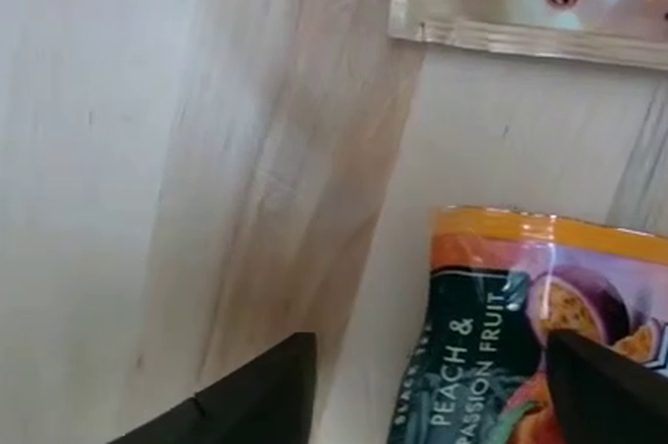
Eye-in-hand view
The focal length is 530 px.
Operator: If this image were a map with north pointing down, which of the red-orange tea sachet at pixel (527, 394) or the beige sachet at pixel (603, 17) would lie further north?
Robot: the red-orange tea sachet
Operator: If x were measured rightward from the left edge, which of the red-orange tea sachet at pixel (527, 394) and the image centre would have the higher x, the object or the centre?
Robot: the object
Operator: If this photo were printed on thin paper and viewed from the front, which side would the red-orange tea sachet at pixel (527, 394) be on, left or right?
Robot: right
